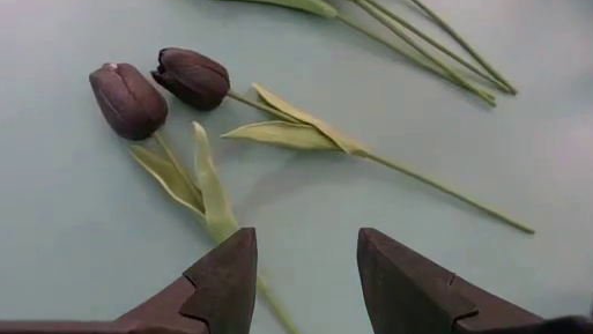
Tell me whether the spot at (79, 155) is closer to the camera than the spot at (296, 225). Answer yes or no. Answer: yes
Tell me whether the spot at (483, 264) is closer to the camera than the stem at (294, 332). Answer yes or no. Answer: no
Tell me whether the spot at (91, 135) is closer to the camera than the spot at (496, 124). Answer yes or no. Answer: yes
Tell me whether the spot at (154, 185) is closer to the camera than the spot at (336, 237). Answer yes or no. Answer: yes
